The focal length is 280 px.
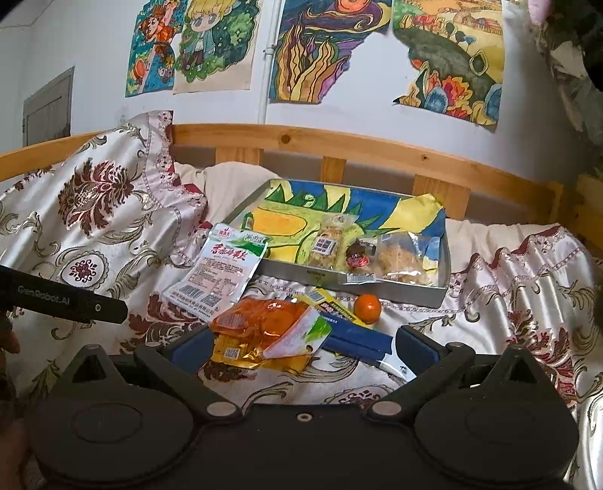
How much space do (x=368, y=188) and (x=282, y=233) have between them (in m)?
0.193

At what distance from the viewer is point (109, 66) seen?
2.127ft

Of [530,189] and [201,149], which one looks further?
[201,149]

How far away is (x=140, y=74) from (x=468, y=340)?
1047 mm

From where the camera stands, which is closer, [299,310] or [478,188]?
[299,310]

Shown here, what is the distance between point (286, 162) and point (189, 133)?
270mm

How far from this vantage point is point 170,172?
1.696 feet

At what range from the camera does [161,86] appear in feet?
2.076

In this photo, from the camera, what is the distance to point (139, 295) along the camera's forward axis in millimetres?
310

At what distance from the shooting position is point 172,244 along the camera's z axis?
0.415 m

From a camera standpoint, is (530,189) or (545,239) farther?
(530,189)

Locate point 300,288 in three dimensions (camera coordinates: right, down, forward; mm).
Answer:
(-6, 36, 367)

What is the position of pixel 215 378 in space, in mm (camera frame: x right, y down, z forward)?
(-83, 109, 234)

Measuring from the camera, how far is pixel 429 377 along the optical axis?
0.224 ft

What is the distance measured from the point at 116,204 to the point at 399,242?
0.484 metres

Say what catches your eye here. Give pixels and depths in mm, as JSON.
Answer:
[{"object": "orange packet", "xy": [260, 320], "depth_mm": 257}, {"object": "shallow grey tray", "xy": [399, 292], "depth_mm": 323}, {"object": "yellow wrapper", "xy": [332, 301], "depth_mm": 333}, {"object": "wooden rail", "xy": [339, 147], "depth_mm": 518}, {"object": "blue packet", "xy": [358, 339], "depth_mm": 266}, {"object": "small orange ball", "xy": [368, 307], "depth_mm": 304}]

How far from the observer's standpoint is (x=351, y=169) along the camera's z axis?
0.538m

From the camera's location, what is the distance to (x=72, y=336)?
0.209m
